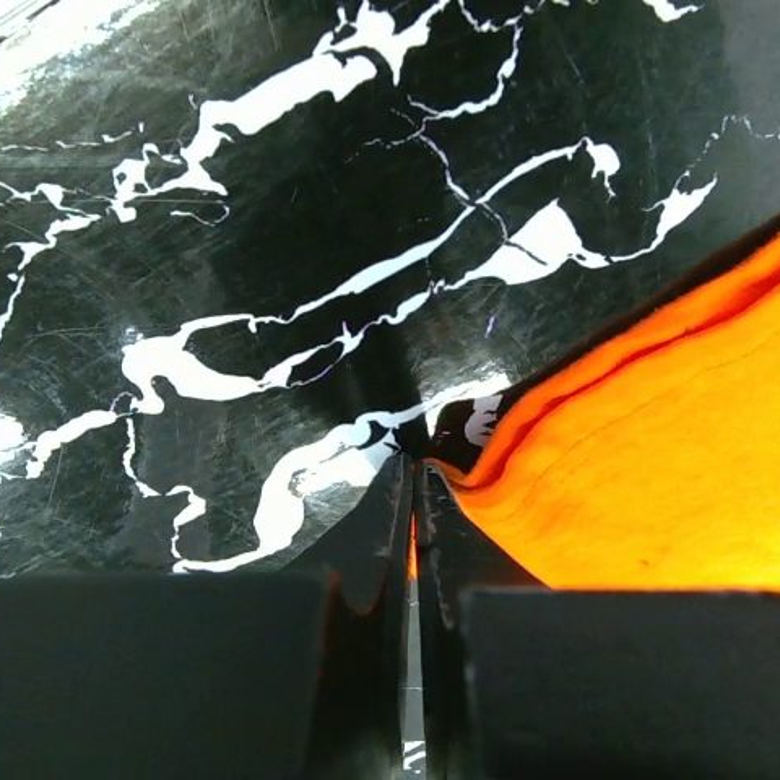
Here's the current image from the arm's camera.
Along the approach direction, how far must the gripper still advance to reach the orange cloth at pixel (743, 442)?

1 cm.

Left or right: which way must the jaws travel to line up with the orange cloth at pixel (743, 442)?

Right.

